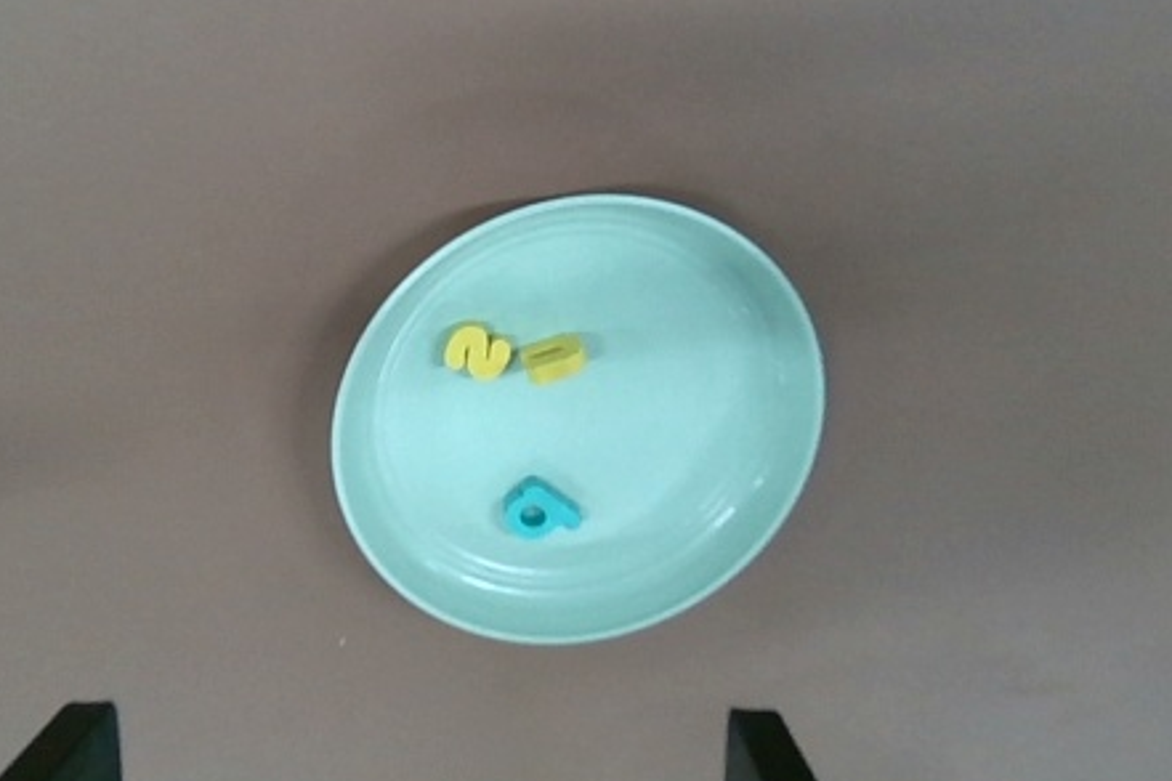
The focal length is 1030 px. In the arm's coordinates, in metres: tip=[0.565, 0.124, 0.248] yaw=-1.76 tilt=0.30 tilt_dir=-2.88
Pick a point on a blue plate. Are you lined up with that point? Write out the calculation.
Blue plate: at (663, 458)
Spot straight below the gripper: (376, 271)
Offset right in the picture: about 0.117 m
Offset up in the picture: about -0.091 m
Picture right, in the arm's axes = (cos(yaw), sin(yaw)) = (cos(-1.76), sin(-1.76)) = (-0.188, -0.982)
Picture up, in the arm's axes = (-sin(yaw), cos(yaw)) = (0.982, -0.188)
Move = offset right * picture right + offset up * picture up = 0.117 * (-0.188, -0.982) + (-0.091) * (0.982, -0.188) = (-0.111, -0.098) m
Target = tip + move = (0.565, 0.124) + (-0.111, -0.098) = (0.454, 0.026) m
Length of the move = sqrt((-0.111)^2 + (-0.098)^2) = 0.148 m
Lined up (within 0.02 m)? 0.148 >= 0.02, so no
